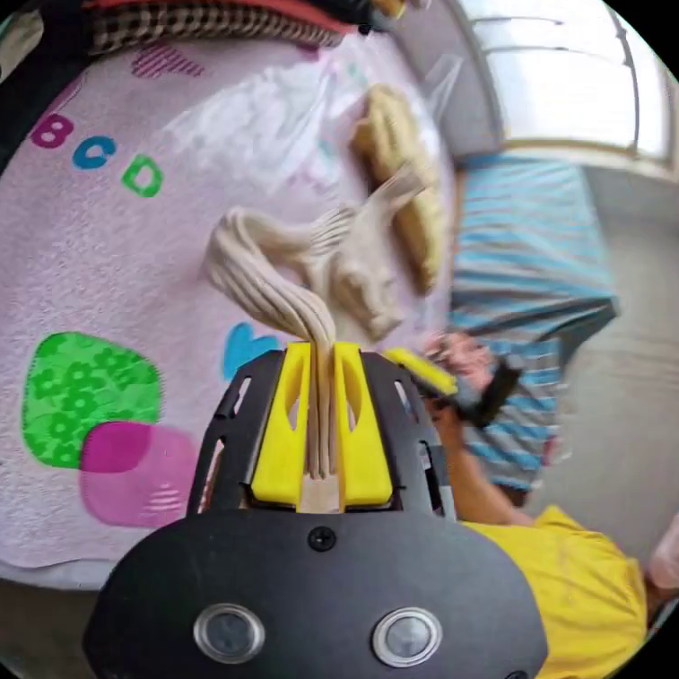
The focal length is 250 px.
[INFO] dist the surface at 361,250 to the surface at 536,277: 123.9 cm
[INFO] viewer distance to the surface at 245,463: 6.5 cm
[INFO] est. distance the surface at 481,318 to the surface at 457,355: 46.3 cm
